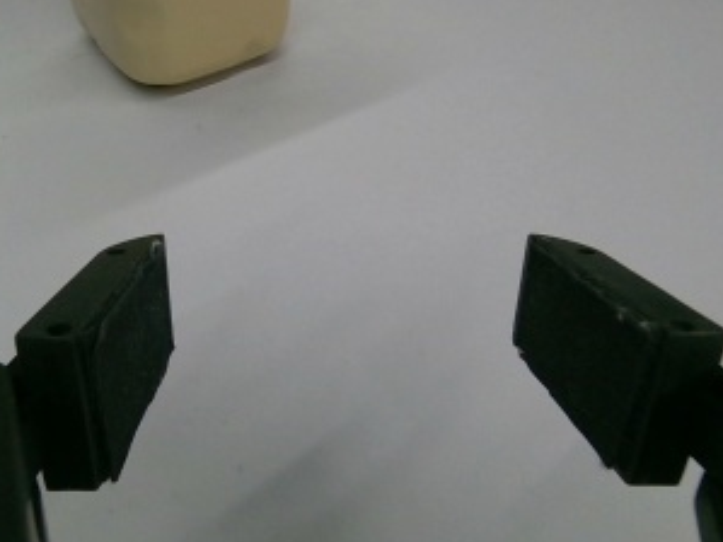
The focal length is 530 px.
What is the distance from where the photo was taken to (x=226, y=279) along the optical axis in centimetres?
17.1

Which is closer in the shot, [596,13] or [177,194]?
[177,194]

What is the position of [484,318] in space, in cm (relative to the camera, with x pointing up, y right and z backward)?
(-1.5, 4.0, -17.6)

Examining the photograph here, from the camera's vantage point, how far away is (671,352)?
0.246 feet

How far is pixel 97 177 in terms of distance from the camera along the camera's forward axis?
19.1 cm

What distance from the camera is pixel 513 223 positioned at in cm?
20.6

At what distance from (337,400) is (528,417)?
5.6 centimetres

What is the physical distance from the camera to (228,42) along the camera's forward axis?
22.3 centimetres

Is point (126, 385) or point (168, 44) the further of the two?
point (168, 44)

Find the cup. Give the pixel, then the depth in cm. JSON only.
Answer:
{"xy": [177, 25], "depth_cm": 20.1}

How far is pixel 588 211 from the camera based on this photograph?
21.6cm

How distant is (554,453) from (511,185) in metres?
0.110

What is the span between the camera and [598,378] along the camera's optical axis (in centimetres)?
8.6

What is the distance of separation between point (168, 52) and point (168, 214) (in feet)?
0.240

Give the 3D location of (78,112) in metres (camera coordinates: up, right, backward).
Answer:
(0.068, -0.120, -0.212)

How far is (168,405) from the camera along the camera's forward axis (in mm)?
142

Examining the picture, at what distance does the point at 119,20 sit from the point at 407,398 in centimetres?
17.7

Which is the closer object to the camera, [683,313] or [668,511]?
[683,313]
